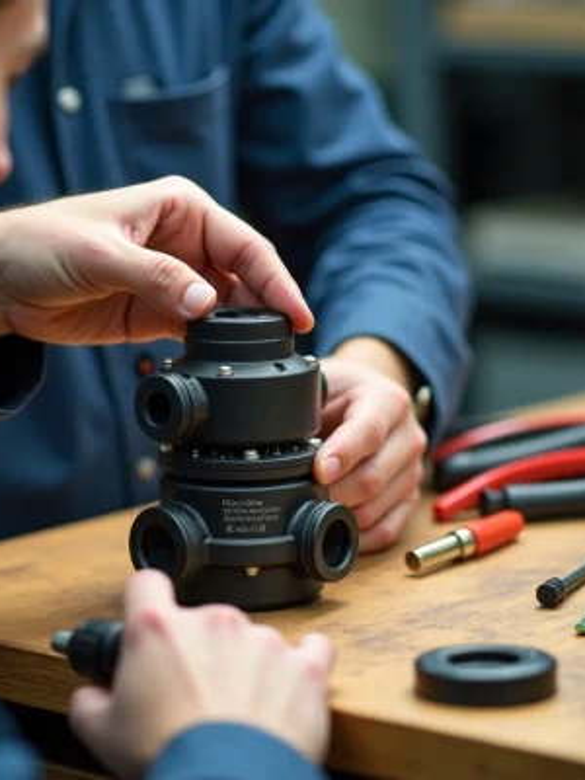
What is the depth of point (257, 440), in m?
1.103
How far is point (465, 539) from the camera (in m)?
1.178
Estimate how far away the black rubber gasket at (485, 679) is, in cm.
98.0
